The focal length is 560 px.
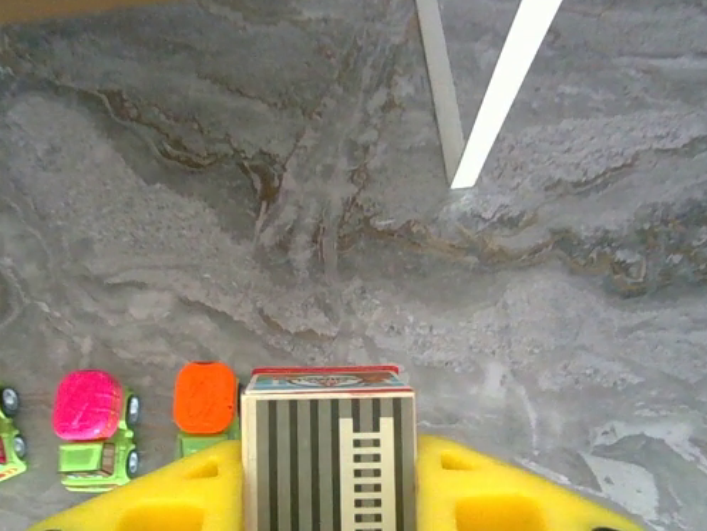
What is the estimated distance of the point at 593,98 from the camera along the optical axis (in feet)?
1.000

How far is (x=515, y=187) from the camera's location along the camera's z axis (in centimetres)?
29.1

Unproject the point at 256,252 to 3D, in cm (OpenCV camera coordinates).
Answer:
(-4.9, -0.7, 28.1)

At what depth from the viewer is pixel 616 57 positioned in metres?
0.312

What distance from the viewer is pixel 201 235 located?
0.931 ft

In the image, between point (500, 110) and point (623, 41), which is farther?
point (623, 41)

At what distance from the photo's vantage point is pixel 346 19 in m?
0.320

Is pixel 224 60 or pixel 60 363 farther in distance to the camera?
pixel 224 60

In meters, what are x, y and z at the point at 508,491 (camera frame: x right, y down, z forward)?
(0.020, 0.029, 0.073)

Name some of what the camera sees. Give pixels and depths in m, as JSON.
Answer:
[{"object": "blocky car-like toy", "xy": [326, 507], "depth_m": 0.077}]

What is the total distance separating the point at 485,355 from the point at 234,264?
0.430ft

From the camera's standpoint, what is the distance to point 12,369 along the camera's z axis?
0.869ft

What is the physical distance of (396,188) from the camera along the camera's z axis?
291 millimetres

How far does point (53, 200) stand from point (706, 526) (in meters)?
0.349

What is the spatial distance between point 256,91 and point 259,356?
14.7 cm

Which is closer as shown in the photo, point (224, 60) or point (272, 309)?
point (272, 309)

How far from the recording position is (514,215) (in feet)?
0.939

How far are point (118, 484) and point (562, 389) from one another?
207 mm
